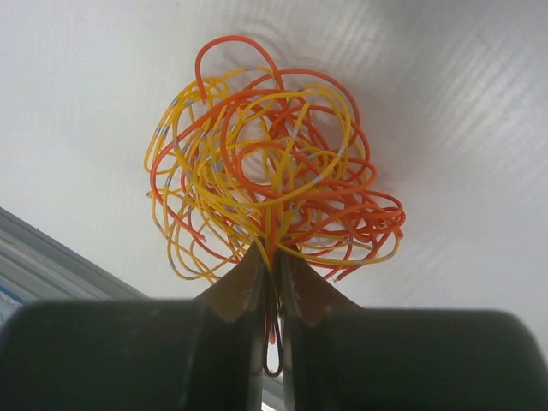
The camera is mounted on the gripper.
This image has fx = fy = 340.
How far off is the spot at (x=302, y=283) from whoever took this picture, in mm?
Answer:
About 93 mm.
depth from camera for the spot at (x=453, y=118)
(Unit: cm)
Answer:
About 12.7 cm.
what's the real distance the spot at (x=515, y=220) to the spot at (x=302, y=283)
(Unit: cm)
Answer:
About 10.3 cm.
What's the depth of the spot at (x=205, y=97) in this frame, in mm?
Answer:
About 143 mm.
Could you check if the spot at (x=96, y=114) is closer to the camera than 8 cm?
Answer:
No.
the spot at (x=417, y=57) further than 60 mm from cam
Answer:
Yes.
